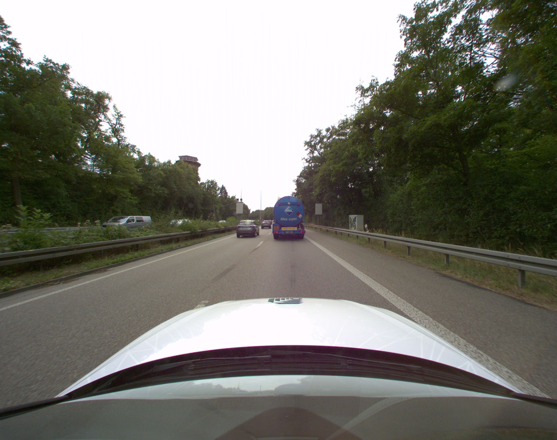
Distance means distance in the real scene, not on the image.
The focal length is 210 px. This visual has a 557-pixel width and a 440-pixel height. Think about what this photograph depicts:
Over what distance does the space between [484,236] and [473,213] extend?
1017mm

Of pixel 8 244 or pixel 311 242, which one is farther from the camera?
pixel 311 242

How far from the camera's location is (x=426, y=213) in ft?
40.0

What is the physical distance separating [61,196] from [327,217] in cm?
3662

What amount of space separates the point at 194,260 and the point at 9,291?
428cm

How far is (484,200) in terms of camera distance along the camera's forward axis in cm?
852

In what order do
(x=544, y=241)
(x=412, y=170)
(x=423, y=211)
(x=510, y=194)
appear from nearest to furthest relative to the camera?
1. (x=544, y=241)
2. (x=510, y=194)
3. (x=412, y=170)
4. (x=423, y=211)

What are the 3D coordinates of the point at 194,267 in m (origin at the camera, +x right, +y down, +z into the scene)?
(-2.79, 1.54, 6.62)

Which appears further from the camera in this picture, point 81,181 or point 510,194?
point 81,181

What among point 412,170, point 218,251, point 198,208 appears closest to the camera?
point 218,251

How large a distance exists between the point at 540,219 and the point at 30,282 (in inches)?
571

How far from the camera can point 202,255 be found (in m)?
9.01

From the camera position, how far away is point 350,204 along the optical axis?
2507 cm

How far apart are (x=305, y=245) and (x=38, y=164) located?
2608 centimetres

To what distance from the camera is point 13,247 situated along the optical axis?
5892mm

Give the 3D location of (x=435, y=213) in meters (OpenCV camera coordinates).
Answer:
(8.48, -0.29, 11.53)

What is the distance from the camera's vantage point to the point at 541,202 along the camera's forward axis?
6684 mm

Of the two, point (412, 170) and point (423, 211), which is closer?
point (412, 170)

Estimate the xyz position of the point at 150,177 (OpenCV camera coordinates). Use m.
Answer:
(-23.22, -7.15, 36.84)

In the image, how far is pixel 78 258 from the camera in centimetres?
727

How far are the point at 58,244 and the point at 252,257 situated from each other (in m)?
6.08

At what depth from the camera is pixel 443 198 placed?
1072cm

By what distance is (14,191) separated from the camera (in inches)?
809
